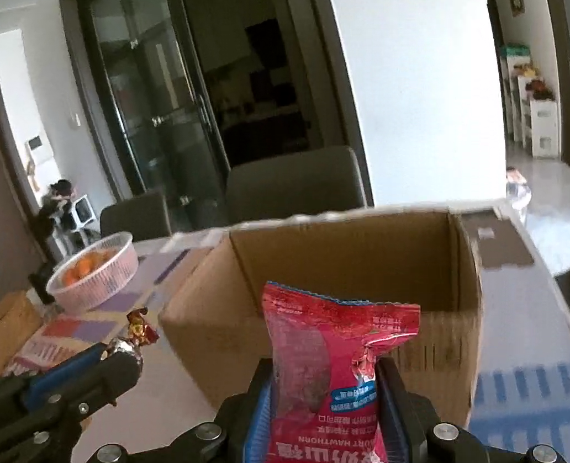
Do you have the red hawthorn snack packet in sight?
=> yep
